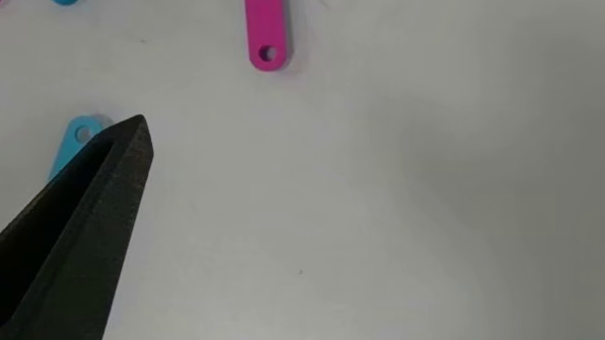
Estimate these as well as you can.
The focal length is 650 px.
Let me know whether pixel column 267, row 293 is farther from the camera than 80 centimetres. no
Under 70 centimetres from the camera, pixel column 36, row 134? yes
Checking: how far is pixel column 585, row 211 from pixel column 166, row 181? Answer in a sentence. The segment joining pixel column 585, row 211 and pixel column 166, row 181 has a length of 21.9 centimetres.
